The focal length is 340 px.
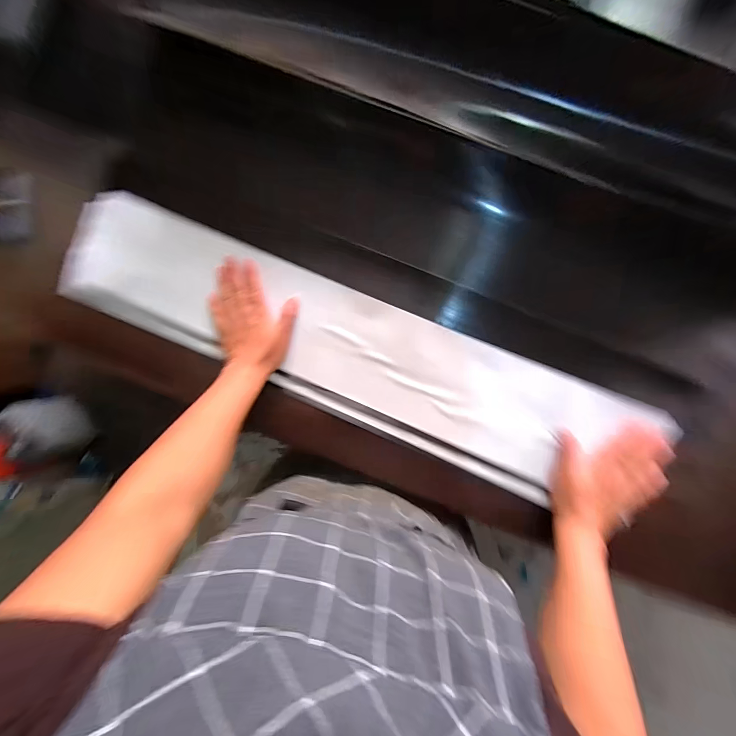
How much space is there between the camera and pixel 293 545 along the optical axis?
9.33 inches

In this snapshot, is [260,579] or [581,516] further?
[581,516]

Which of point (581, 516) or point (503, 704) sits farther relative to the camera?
point (581, 516)

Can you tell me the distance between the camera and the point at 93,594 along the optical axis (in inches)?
8.85

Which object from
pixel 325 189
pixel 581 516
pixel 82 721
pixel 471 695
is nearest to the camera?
pixel 82 721

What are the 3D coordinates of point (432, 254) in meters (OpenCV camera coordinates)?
(0.099, -0.176, 0.522)

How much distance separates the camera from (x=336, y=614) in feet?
0.657

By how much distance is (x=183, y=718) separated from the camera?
0.143 meters

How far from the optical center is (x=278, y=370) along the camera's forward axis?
1.563ft

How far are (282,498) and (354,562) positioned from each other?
191mm

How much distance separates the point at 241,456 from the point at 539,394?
117.6cm

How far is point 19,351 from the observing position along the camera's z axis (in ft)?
4.038

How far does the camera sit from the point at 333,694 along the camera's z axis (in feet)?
0.527

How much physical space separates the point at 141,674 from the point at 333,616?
95 millimetres

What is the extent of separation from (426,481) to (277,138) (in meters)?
0.519

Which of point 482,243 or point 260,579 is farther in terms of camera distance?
point 482,243

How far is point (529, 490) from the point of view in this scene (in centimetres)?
45.5

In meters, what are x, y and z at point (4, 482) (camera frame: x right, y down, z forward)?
(-1.125, 0.354, 1.049)

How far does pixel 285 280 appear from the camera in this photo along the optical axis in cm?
47.1

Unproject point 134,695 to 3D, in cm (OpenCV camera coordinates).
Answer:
(-10.3, 14.5, 15.0)

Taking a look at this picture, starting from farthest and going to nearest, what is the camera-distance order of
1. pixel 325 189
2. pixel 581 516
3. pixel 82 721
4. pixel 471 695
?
1. pixel 325 189
2. pixel 581 516
3. pixel 471 695
4. pixel 82 721

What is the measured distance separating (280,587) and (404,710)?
0.289 ft
